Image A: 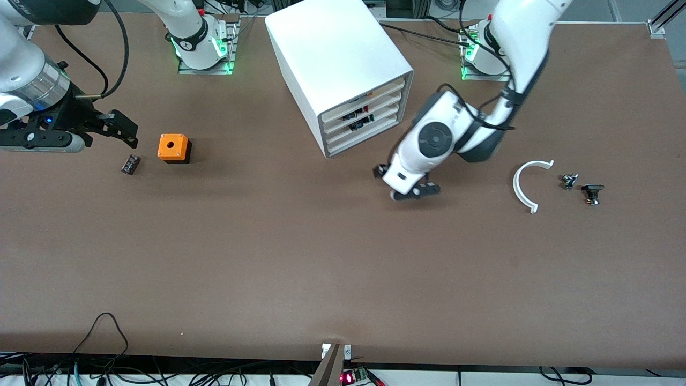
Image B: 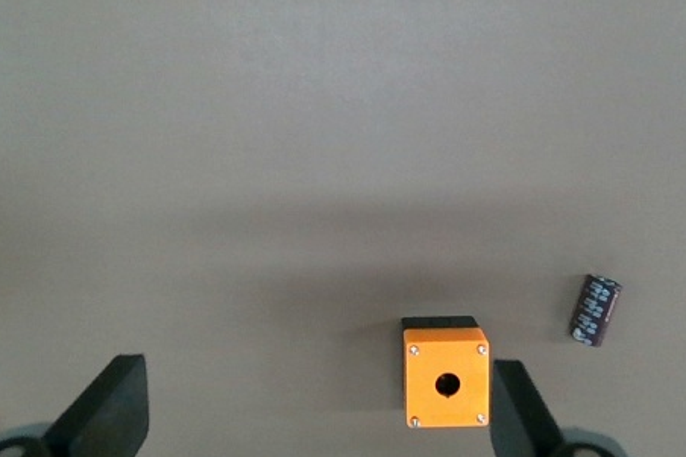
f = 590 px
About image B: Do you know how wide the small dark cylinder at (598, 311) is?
About 32 millimeters across.
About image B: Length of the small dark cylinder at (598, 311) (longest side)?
64 millimeters or so.
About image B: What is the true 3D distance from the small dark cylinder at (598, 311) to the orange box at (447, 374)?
approx 154 millimeters
